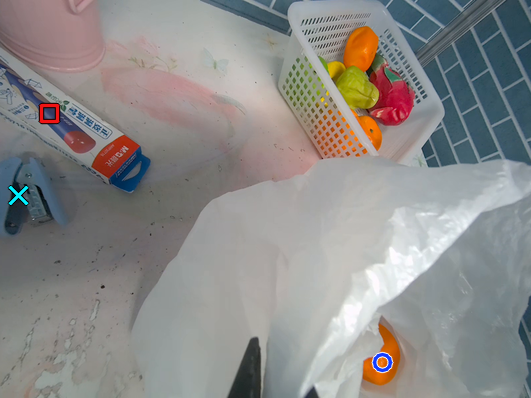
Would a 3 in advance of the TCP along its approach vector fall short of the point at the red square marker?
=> Yes.
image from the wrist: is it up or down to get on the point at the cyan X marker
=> Up.
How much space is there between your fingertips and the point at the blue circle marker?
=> Around 9.8 in.
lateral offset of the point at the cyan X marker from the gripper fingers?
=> Left by 8.6 in.
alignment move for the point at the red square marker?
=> Left by 8.4 in; up by 2.8 in.
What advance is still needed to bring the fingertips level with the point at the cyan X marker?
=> Around 4.6 in.
